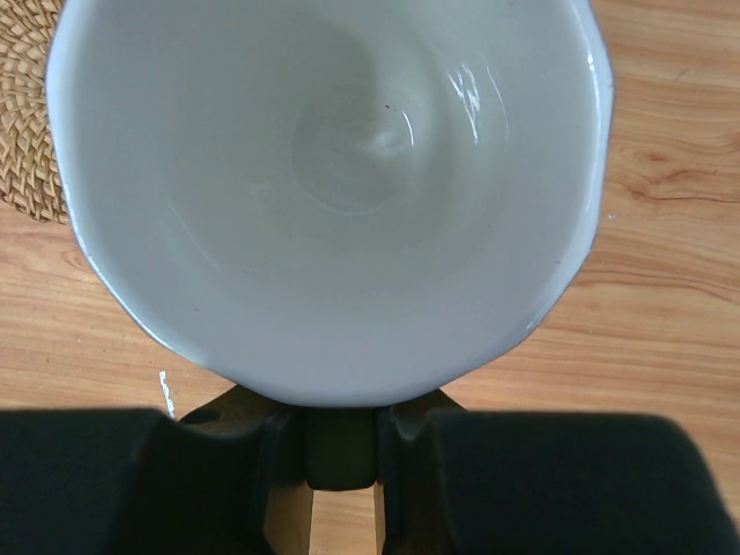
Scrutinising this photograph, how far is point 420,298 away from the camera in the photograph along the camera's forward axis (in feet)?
0.276

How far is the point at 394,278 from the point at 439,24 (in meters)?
0.048

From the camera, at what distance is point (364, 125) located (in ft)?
0.365

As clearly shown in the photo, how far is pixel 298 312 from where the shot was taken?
85mm

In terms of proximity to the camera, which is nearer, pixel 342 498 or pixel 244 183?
pixel 244 183

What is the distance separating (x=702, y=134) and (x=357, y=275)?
0.557ft

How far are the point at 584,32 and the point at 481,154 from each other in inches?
1.08

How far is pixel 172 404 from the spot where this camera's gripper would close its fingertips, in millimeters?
122

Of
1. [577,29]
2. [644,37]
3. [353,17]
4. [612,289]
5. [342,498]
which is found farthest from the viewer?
[342,498]

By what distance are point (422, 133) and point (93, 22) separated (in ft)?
0.217

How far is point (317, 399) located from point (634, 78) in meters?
0.177

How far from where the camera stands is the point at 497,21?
7.4 centimetres

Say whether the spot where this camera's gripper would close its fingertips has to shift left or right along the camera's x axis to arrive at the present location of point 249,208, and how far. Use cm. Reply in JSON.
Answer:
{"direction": "left", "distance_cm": 1.9}

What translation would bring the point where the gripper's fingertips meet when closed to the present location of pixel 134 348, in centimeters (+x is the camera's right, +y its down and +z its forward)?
(-10.3, 1.6, 6.2)

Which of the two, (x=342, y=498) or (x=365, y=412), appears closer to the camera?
(x=365, y=412)

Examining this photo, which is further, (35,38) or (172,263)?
(35,38)

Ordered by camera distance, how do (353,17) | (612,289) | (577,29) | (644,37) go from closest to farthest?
(577,29), (353,17), (644,37), (612,289)

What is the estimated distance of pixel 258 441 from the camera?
51mm

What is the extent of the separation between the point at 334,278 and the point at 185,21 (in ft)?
0.173

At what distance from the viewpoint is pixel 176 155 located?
8.2 cm

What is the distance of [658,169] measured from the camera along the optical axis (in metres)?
0.182

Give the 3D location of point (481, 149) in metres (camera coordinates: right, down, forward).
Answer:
(0.023, -0.025, 0.089)

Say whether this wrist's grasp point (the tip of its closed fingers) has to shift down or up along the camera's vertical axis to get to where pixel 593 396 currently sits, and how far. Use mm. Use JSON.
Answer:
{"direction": "down", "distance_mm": 38}

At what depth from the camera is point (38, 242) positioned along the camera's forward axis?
19.8 centimetres

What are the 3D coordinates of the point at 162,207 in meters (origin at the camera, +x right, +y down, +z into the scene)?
(-0.036, -0.012, 0.079)

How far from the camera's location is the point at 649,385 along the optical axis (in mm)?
210

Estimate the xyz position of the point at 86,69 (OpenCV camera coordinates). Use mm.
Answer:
(-42, -31, 66)
